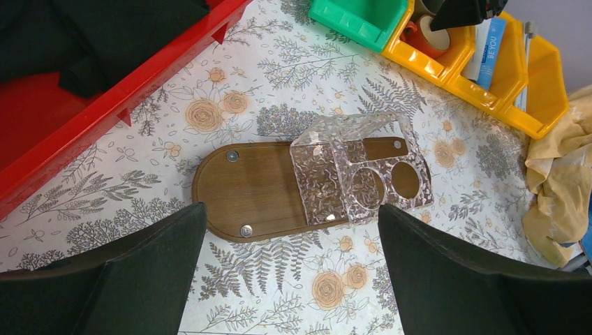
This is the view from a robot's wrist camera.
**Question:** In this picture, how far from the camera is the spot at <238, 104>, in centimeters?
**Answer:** Roughly 35.2 centimeters

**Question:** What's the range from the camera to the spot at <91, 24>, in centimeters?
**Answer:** Roughly 24.5 centimeters

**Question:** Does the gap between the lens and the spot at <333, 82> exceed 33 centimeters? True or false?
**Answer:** True

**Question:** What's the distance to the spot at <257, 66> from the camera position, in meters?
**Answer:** Roughly 0.378 meters

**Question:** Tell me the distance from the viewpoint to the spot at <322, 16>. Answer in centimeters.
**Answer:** Roughly 40.1 centimeters

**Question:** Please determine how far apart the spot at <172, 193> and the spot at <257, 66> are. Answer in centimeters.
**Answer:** Roughly 18.9 centimeters

